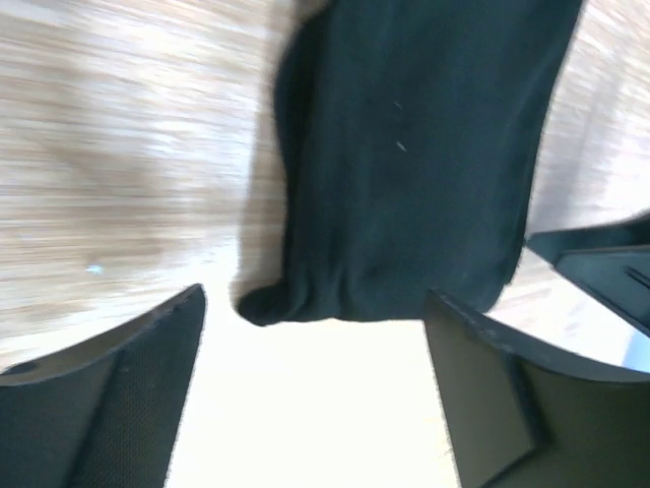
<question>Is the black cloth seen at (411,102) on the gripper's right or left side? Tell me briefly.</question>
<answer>Relative to my fingers, the black cloth seen at (411,102) is on my right.</answer>
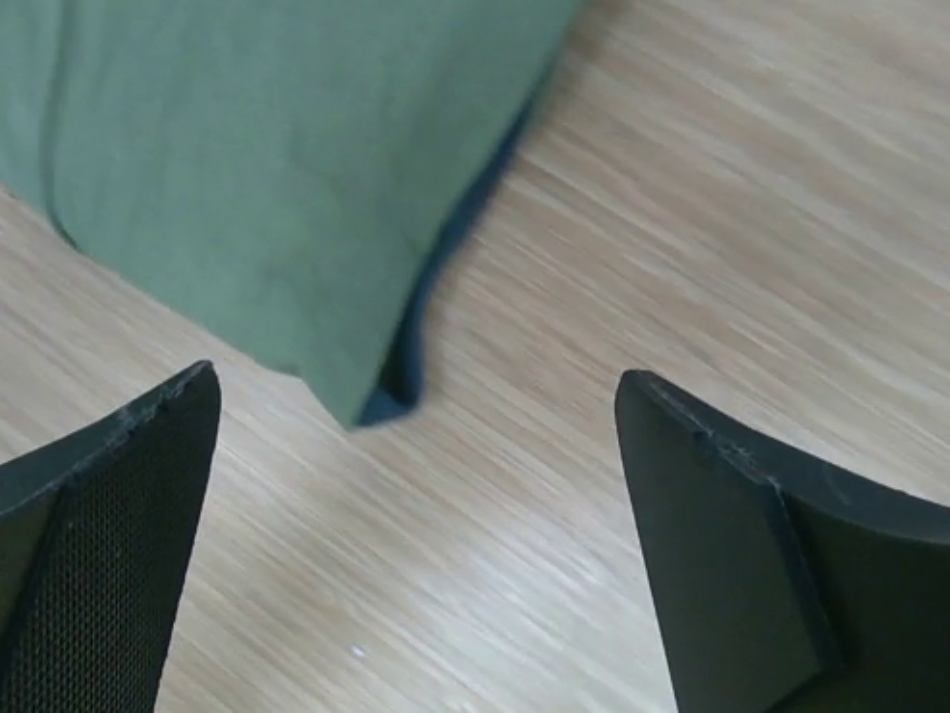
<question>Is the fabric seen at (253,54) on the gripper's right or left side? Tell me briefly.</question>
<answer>Relative to my fingers, the fabric seen at (253,54) is on my left.</answer>
